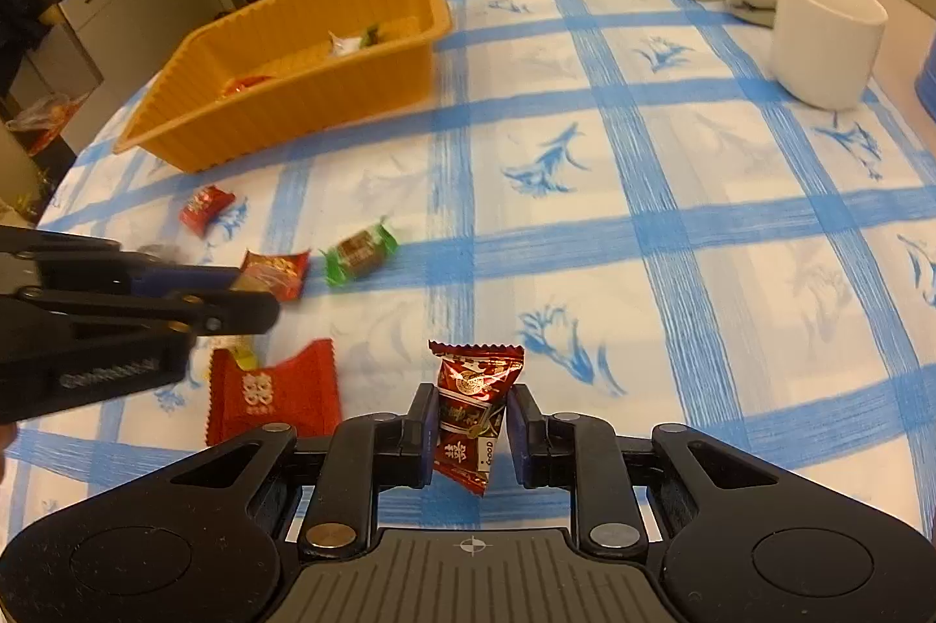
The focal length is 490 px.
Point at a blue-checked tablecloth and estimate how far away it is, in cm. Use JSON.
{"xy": [668, 233], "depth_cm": 23.9}
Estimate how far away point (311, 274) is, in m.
0.27
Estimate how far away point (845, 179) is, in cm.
23.4
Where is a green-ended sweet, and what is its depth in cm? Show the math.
Position in the image: (360, 251)
Endpoints: (325, 274), (395, 237)
Size in the image = √((395 − 325)² + (274 − 237)²) = 79 px
Physical size ≈ 4.2 cm
Distance from the camera = focal length × physical size / size in the image = 490 × 4.2 / 79 = 26.1 cm
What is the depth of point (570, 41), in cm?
35.8
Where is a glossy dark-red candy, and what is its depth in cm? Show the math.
Position in the image: (475, 410)
Endpoints: (468, 489), (477, 345)
Size in the image = √((477 − 468)² + (489 − 345)²) = 144 px
Physical size ≈ 4.5 cm
Distance from the camera = focal length × physical size / size in the image = 490 × 4.5 / 144 = 15.3 cm
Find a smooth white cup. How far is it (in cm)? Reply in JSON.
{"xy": [827, 36], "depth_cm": 22.2}
